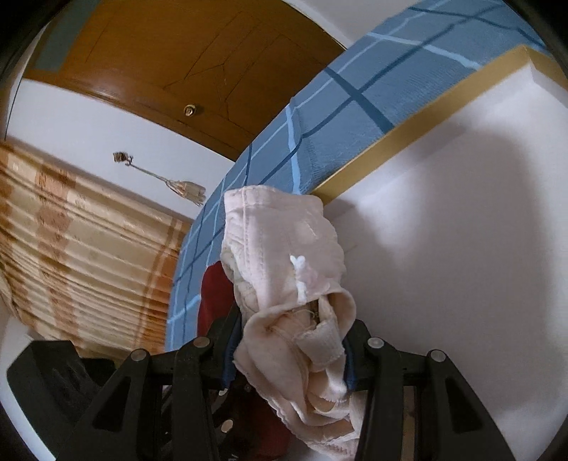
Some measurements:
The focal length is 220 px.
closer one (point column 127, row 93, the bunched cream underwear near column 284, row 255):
the bunched cream underwear near column 284, row 255
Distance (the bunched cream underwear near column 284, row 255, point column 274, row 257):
5 millimeters
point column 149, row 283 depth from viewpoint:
1289 millimeters
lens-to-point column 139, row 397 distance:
47 millimeters
